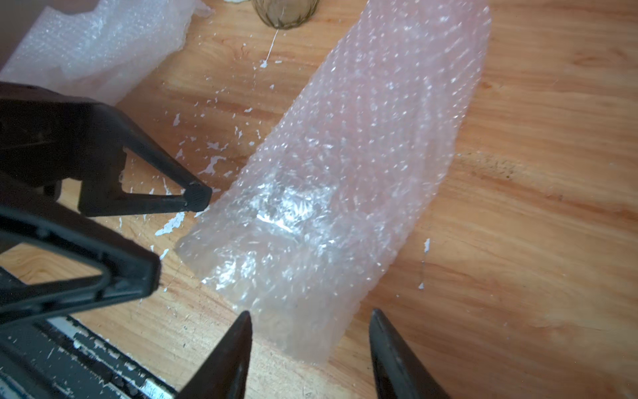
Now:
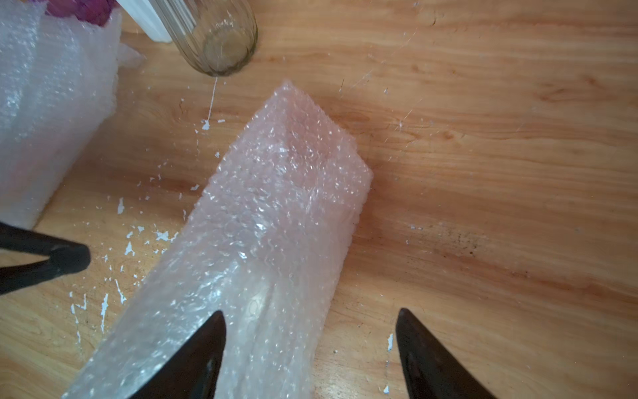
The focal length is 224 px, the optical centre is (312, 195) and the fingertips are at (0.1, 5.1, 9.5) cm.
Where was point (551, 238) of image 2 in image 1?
[585, 170]
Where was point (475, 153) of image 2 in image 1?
[512, 100]
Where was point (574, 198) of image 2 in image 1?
[605, 139]
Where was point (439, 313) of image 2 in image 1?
[476, 224]
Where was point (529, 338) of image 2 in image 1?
[564, 251]
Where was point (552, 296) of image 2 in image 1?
[587, 216]
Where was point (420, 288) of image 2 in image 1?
[457, 202]
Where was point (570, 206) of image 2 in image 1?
[602, 146]
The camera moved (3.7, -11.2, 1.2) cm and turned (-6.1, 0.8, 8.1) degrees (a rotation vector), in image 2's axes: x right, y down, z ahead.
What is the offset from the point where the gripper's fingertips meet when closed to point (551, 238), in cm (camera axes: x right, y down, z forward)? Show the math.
Match in image 1: (585, 170)
Lens distortion: small
Corrected for the turn = (585, 170) rotated by (6.1, -0.8, -8.1) degrees = (577, 107)
Shift in y = 107 - 238 = -131 px
Pixels from centre = 107 - 195 = -88 px
Depth = (focal length * move down - pixels from centre * move ahead) / shift = (224 * (-11.2) - (-88) * 1.2) / (-131) = (-2508.8 - (-105.6)) / (-131) = -2403.2 / (-131) = 18.3 cm
Right of the camera ≈ 19.7 cm
Down from the camera ≈ 3.4 cm
From the fingertips = (right, down, depth) - fingertips = (19.7, 3.4, 18.3) - (0.1, 5.1, 9.5) = (19.6, -1.7, 8.8) cm
Between the fingers? no
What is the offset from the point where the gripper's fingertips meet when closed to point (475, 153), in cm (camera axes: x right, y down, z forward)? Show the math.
Match in image 1: (512, 100)
Lens distortion: small
Corrected for the turn = (512, 100) rotated by (6.1, -0.8, -8.1) degrees = (500, 43)
Shift in y = 43 - 153 = -110 px
Pixels from centre = 43 - 195 = -152 px
Depth = (focal length * move down - pixels from centre * move ahead) / shift = (224 * (-11.2) - (-152) * 1.2) / (-110) = (-2508.8 - (-182.4)) / (-110) = -2326.4 / (-110) = 21.1 cm
Right of the camera ≈ 15.4 cm
Down from the camera ≈ -3.6 cm
From the fingertips = (right, down, depth) - fingertips = (15.4, -3.6, 21.1) - (0.1, 5.1, 9.5) = (15.3, -8.7, 11.6) cm
Between the fingers? no
